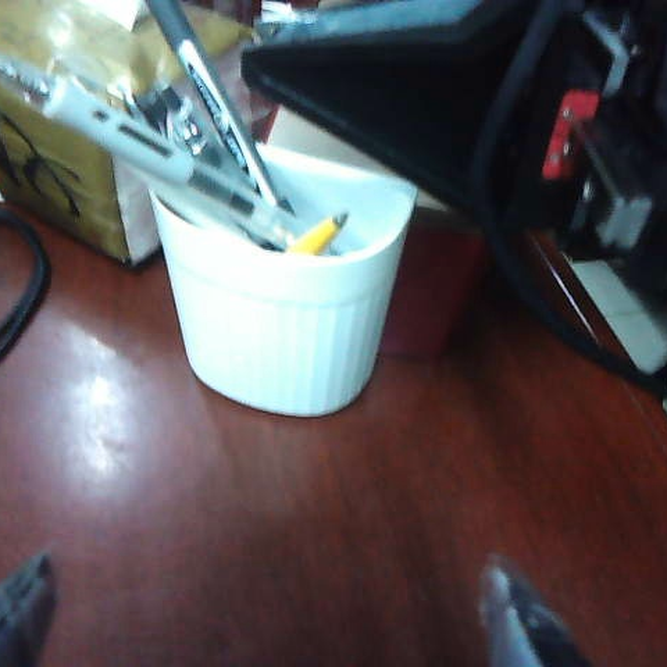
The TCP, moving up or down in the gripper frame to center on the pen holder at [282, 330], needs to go 1.0in down.
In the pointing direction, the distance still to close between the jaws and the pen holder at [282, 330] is 5.0in.
